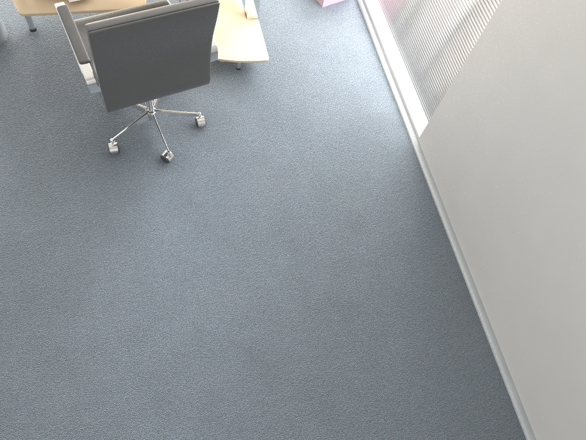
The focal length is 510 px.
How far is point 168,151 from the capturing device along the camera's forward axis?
107 inches

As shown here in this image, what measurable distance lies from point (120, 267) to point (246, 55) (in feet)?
4.65

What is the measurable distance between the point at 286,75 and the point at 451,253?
145 cm

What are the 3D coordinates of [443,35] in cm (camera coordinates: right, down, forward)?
(80, -98, 275)

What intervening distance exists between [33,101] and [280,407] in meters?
2.09

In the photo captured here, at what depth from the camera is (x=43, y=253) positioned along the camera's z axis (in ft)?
8.06

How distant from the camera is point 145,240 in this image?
8.39 ft

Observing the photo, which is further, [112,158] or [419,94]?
[419,94]

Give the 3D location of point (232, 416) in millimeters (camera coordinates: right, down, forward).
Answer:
(-266, 858, 2247)

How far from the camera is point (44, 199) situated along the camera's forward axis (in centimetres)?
258

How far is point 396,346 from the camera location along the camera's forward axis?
249 cm

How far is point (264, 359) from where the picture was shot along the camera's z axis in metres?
2.38

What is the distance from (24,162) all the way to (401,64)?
7.45ft

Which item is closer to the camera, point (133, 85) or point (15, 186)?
point (133, 85)

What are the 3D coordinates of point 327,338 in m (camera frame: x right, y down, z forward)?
(0.17, 0.56, 2.46)

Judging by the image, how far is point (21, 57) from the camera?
2.95 m

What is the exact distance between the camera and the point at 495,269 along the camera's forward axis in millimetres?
2469

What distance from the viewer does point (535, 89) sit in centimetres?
204

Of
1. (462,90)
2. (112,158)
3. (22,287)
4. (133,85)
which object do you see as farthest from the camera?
(112,158)

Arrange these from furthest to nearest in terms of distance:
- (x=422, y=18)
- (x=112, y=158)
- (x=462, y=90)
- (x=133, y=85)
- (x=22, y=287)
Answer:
(x=422, y=18) > (x=112, y=158) > (x=462, y=90) > (x=22, y=287) > (x=133, y=85)

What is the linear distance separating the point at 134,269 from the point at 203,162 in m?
0.69

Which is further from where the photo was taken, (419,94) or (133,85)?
(419,94)

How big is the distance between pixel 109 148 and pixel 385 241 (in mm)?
1542
